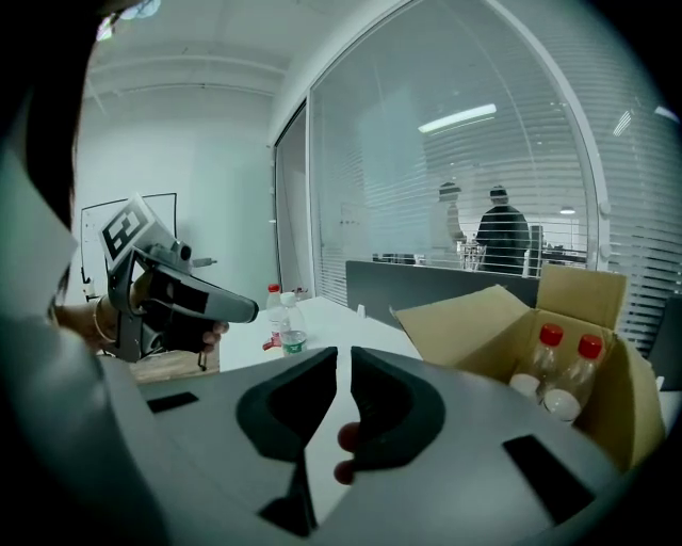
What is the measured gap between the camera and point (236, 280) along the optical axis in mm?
1507

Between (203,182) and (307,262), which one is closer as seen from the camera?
(203,182)

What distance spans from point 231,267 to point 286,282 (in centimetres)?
77.1

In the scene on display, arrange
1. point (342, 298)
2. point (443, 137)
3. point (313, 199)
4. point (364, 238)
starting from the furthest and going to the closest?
point (313, 199), point (342, 298), point (364, 238), point (443, 137)

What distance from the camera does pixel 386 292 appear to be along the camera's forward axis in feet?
1.969

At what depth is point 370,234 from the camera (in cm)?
72.3

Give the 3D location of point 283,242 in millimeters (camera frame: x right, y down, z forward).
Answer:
(-785, -346, 2066)

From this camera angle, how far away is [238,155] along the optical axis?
4.504 ft

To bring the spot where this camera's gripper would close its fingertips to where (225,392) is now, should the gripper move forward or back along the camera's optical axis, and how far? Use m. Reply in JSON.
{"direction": "back", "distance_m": 0.066}

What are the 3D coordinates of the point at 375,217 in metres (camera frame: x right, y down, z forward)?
(0.146, -0.227, 0.684)

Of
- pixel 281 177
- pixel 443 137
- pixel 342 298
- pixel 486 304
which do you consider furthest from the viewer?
pixel 281 177

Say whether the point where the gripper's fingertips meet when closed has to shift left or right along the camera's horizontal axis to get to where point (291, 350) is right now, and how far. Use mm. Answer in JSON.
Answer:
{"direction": "left", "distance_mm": 111}

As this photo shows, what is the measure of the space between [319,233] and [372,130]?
2.184ft

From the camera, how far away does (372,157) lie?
2.072 ft

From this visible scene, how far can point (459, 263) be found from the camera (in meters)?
0.442

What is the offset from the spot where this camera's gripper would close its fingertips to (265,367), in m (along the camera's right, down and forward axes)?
(-0.032, -0.003, -0.038)

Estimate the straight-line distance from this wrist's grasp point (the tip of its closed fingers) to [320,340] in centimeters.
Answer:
48.0

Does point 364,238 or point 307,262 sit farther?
point 307,262

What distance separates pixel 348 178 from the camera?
0.764m

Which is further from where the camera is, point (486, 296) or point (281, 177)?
point (281, 177)

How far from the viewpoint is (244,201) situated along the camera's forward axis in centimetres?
150.1

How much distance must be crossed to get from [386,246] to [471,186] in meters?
0.387

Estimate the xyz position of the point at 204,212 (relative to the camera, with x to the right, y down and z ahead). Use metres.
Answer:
(-1.356, -0.546, 1.239)

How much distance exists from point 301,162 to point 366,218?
2098 mm

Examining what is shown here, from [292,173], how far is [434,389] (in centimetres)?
259.3

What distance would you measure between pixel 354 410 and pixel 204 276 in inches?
68.19

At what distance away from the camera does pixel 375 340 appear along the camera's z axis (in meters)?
0.519
